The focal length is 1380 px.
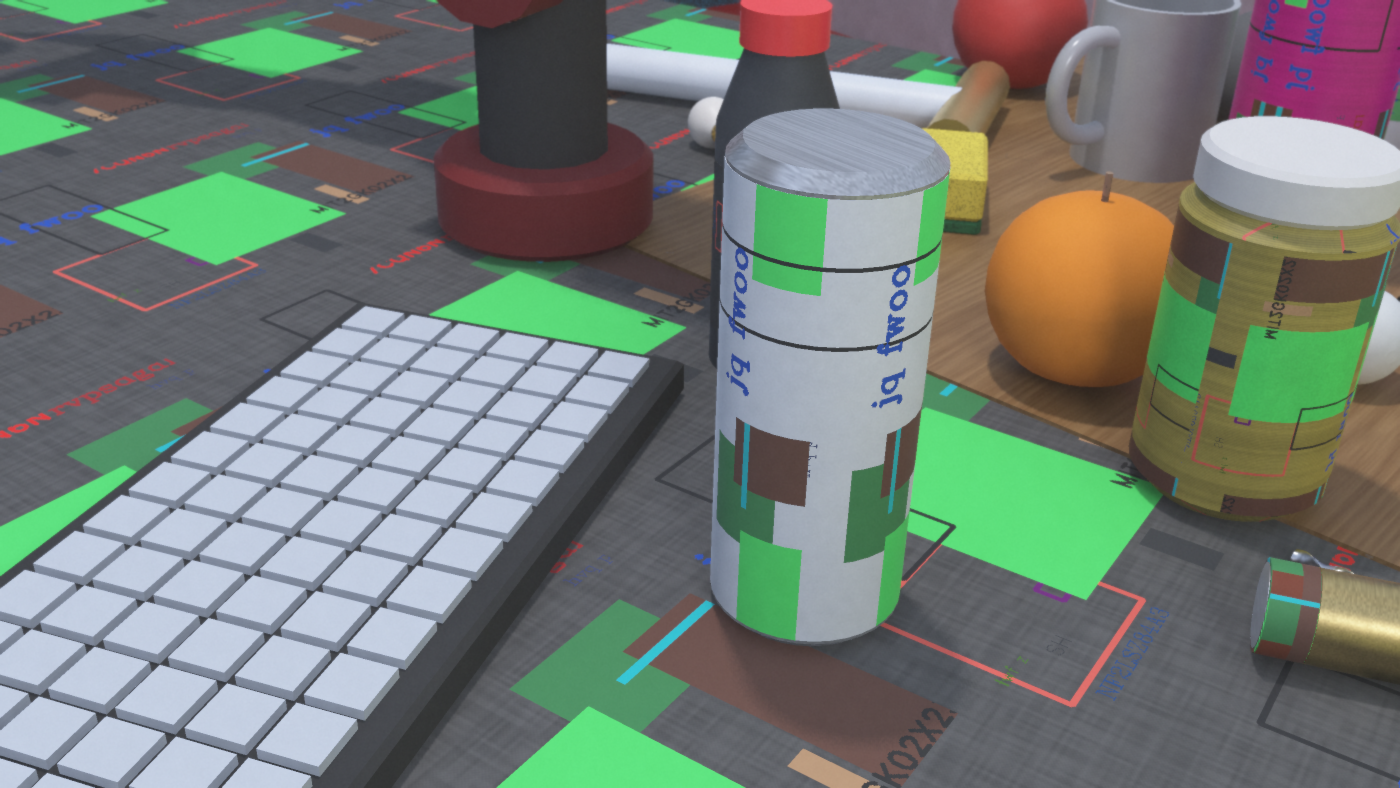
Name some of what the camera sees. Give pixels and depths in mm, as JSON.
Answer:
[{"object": "jar", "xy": [1266, 315], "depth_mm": 386}, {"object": "keyboard", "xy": [315, 559], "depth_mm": 371}]

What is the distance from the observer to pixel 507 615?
369mm

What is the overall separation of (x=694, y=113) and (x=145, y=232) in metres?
0.268

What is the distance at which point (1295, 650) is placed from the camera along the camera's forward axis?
35.9 centimetres

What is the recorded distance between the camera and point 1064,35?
2.536 ft

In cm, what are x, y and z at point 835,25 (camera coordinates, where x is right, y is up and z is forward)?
(43.4, 117.9, 442.5)

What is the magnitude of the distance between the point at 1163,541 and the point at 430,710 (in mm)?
224

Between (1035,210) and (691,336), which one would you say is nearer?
(1035,210)

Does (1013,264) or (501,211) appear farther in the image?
(501,211)

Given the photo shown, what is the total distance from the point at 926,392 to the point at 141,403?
0.273m

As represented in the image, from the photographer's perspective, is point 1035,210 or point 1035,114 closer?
point 1035,210

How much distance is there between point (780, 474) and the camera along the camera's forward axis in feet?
1.122

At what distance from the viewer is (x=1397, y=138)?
0.732 meters

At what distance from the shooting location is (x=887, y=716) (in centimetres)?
34.8

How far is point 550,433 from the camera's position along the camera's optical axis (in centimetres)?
43.1

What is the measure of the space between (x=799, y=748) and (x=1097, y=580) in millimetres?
115

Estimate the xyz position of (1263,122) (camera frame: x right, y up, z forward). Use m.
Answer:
(0.166, 0.080, 0.408)

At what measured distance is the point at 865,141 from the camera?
0.323 m
